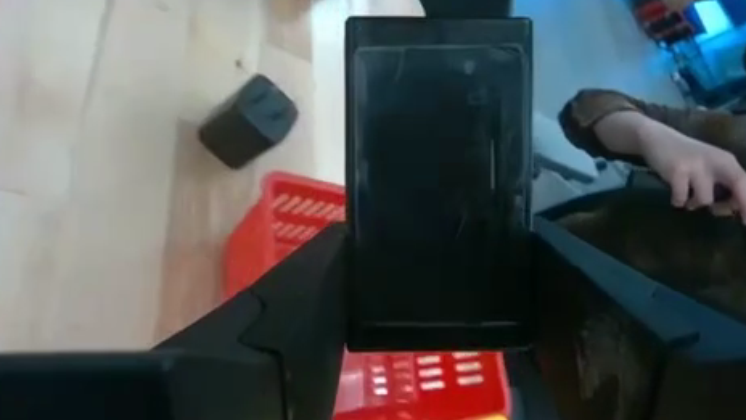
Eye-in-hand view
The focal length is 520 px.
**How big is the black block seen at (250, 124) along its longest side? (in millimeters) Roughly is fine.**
48 millimetres

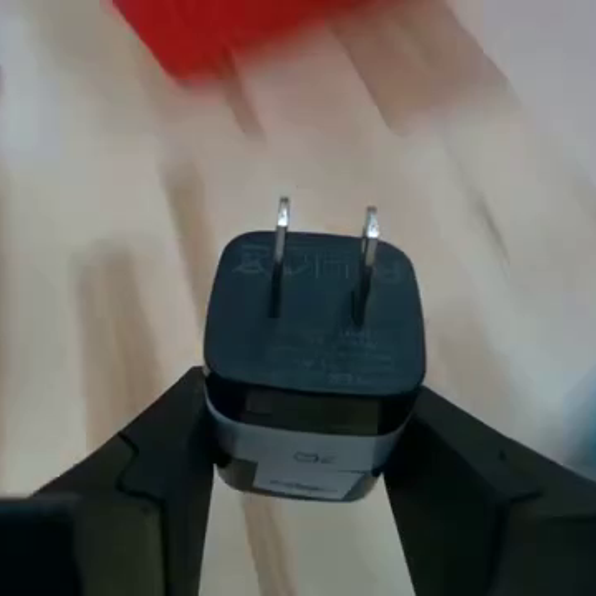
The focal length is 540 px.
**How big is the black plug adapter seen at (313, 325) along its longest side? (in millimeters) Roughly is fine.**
45 millimetres

